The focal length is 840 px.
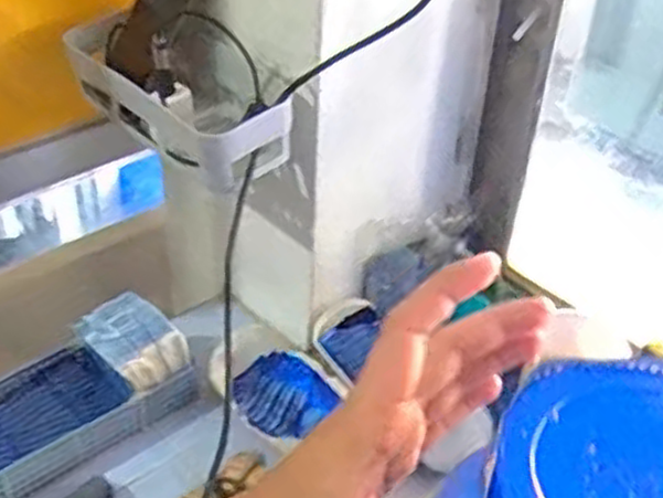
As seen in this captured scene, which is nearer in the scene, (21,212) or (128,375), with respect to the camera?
(128,375)

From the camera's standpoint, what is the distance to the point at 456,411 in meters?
0.39

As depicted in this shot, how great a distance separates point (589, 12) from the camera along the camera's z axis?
827 mm

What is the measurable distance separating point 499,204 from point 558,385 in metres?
0.64

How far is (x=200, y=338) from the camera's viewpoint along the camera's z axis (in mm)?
967

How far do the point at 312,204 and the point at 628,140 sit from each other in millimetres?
320

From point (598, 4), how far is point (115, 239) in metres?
0.65

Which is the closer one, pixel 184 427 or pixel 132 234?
pixel 184 427

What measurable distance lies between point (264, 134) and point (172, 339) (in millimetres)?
242

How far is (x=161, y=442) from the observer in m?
0.88

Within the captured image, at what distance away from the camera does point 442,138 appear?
920 mm

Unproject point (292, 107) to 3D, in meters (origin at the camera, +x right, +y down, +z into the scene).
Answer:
(-0.035, -0.130, 0.772)

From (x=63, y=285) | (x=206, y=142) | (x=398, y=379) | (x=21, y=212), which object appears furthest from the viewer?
(x=21, y=212)

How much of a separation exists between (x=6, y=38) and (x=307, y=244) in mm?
382

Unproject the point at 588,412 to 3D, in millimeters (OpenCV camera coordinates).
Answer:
(98, 62, 322)

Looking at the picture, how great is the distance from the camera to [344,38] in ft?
2.50

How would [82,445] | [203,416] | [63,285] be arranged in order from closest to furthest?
[82,445] → [203,416] → [63,285]

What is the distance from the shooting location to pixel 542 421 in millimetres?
314

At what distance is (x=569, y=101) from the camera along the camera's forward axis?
2.867 feet

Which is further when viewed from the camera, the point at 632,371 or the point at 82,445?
the point at 82,445

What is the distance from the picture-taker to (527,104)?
902mm

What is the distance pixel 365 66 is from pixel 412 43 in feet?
0.19

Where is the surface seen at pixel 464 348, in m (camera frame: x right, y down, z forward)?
(0.059, 0.044, 0.375)
